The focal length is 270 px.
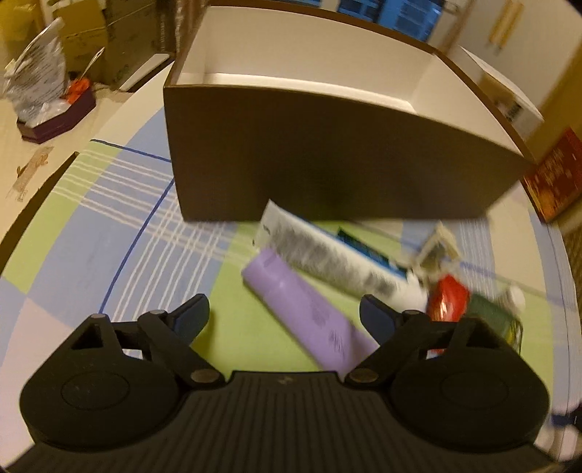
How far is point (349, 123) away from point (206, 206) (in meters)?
0.117

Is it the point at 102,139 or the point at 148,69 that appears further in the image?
the point at 148,69

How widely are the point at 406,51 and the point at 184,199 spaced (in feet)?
1.230

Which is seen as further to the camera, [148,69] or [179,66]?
[148,69]

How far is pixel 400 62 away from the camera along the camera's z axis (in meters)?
0.329

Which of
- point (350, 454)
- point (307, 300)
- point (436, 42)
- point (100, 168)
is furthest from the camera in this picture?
point (436, 42)

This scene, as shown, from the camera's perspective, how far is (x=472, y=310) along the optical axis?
178mm

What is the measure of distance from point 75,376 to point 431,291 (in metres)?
0.240

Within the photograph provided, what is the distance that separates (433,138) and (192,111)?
0.152 m

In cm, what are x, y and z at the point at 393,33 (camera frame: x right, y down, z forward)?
(15.4, -28.2, 28.7)

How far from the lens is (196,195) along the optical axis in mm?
182

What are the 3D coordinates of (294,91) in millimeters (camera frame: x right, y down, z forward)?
(5, -70, 122)

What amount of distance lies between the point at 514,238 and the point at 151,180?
466 millimetres

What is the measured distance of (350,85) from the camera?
36.6 cm

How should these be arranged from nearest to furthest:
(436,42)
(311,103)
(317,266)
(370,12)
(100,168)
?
(311,103) → (317,266) → (100,168) → (436,42) → (370,12)

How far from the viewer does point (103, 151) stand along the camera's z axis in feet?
0.747

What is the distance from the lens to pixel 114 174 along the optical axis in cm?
21.7

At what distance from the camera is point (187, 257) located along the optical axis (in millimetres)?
193

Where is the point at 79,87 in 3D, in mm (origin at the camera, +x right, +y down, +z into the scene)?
(-670, -470, 593)

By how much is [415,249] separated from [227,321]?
0.185 metres

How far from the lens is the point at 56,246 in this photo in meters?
0.168

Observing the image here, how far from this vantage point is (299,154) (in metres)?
0.161

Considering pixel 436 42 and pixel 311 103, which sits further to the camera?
pixel 436 42
